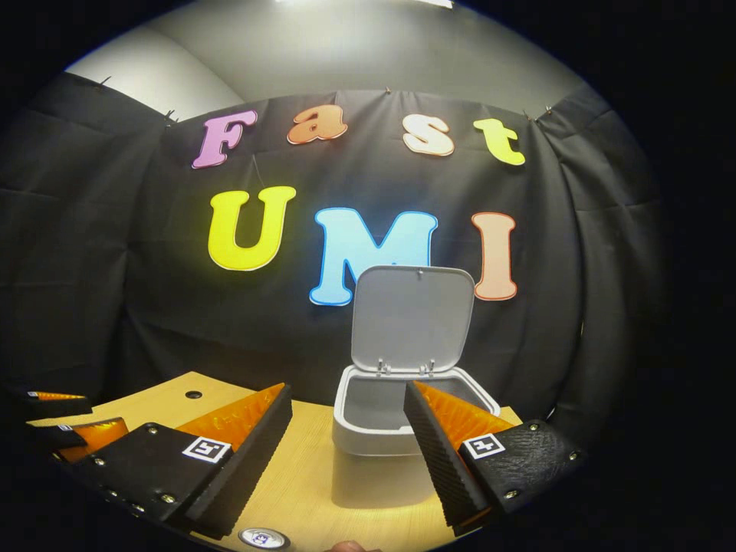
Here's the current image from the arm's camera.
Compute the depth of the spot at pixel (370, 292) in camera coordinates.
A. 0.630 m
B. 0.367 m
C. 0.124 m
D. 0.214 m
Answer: B.
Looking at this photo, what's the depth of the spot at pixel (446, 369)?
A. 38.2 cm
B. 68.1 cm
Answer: A.
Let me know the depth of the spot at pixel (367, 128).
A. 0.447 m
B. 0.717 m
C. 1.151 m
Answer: B.
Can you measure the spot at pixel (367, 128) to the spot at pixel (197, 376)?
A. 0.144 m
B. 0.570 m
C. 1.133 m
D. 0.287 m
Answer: C.
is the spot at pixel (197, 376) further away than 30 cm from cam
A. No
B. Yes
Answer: B.
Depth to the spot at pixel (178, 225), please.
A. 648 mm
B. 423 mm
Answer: A.
